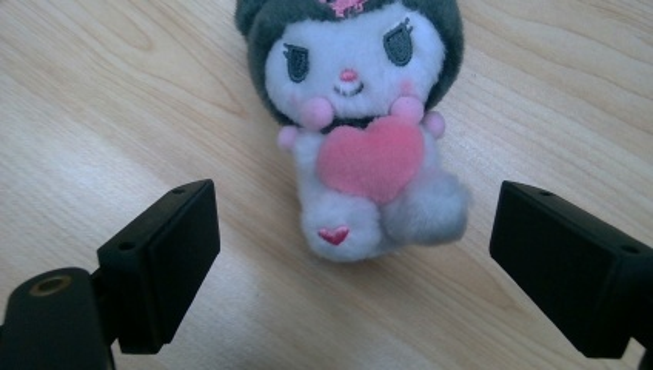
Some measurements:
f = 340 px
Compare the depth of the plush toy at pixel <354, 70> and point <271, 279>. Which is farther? point <271, 279>
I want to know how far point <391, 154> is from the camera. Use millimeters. around 94 millimeters
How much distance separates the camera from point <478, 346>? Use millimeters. around 141 millimeters
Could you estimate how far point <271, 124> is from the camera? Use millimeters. around 143 millimeters
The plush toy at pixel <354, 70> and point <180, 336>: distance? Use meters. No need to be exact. around 0.12 meters
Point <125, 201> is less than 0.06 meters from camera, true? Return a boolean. false
